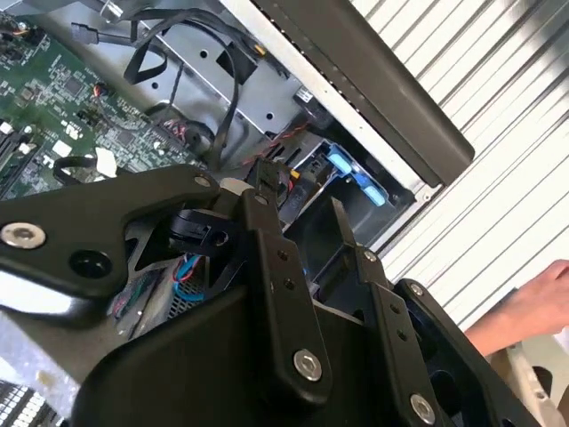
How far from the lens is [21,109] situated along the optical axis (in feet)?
1.000

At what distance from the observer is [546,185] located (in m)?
0.418

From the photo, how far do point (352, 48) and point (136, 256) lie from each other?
152mm

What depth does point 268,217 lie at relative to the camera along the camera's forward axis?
4.33 inches

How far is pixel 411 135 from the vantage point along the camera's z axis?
0.201 meters

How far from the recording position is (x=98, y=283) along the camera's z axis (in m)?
0.063

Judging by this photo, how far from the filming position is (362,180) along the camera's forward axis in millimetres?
237

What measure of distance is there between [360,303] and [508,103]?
386 mm

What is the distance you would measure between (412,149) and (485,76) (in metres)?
0.242

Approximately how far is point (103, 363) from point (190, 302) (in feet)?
0.803

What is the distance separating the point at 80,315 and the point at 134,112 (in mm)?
294

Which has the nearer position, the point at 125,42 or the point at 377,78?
the point at 377,78

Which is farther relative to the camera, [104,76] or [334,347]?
[104,76]

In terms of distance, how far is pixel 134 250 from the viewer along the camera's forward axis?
0.092 metres

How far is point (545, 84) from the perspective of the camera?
379mm

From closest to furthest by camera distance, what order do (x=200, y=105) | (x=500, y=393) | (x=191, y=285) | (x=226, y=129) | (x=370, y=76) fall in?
(x=500, y=393) < (x=370, y=76) < (x=226, y=129) < (x=191, y=285) < (x=200, y=105)

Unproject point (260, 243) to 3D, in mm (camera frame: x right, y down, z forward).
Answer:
(-6, 8, 91)

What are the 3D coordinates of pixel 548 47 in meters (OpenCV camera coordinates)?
(0.280, -0.174, 0.367)

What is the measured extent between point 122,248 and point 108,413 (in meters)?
0.032

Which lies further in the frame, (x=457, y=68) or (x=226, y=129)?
(x=457, y=68)

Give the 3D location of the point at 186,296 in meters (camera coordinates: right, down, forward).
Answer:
(-0.080, 0.069, 0.289)

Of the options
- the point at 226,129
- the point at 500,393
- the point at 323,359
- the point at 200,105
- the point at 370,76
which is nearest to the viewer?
the point at 323,359

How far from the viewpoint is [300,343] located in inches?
2.71
